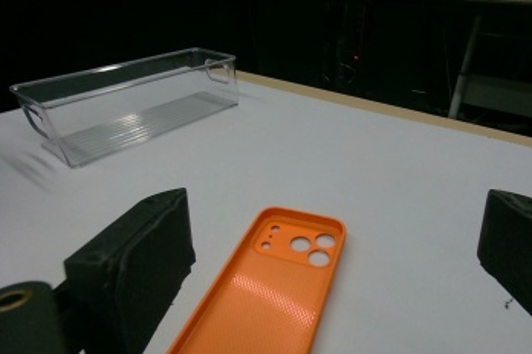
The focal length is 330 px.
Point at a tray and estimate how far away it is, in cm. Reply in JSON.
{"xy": [97, 110], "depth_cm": 36.7}
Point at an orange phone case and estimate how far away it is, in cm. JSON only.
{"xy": [249, 327], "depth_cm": 20.5}
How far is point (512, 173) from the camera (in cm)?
35.7
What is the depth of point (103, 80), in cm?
44.2
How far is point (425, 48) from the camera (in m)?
1.67
